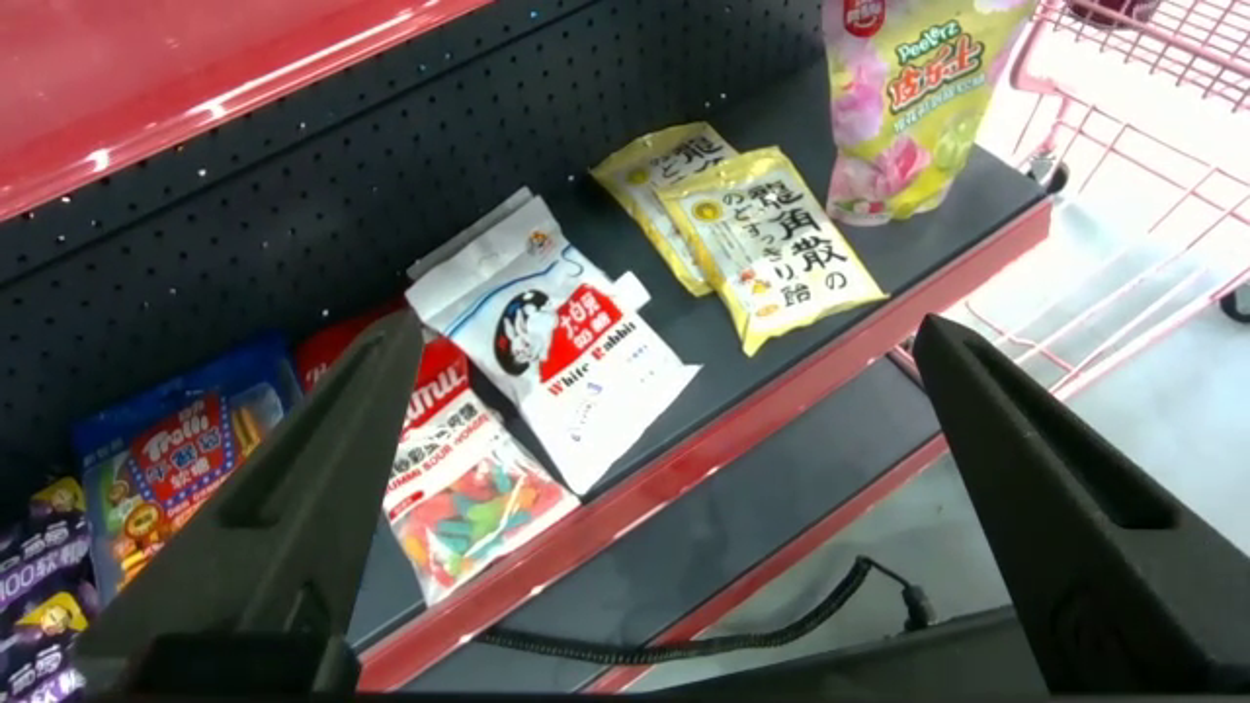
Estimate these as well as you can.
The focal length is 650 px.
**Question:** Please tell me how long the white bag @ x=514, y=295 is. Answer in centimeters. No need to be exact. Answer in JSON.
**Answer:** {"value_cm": 22}

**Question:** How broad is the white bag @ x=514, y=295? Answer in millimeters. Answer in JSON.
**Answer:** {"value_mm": 123}

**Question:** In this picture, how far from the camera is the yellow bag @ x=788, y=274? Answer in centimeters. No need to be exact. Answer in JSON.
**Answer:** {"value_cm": 54}

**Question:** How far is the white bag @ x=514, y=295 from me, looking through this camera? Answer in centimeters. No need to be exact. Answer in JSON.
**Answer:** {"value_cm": 53}

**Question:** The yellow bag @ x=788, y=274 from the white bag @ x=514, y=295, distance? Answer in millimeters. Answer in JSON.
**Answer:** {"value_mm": 230}

